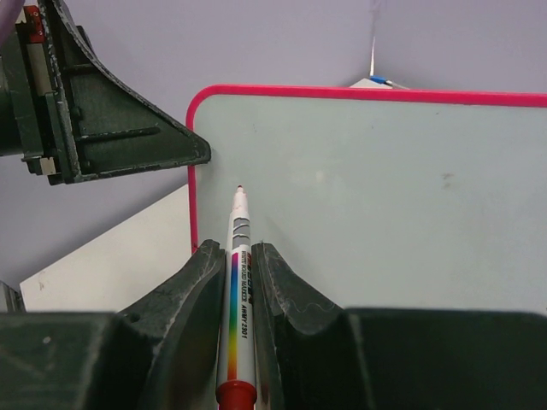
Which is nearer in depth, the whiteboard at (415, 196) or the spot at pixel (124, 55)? whiteboard at (415, 196)
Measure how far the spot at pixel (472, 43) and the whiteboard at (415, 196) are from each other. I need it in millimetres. 475
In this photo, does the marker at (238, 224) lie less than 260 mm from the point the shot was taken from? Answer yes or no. yes
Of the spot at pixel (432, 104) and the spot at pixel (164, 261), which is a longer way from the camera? spot at pixel (164, 261)
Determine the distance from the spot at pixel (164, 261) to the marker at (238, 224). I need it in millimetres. 360
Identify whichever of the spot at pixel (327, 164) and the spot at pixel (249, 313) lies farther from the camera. spot at pixel (327, 164)
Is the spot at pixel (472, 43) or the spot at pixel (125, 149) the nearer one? spot at pixel (125, 149)
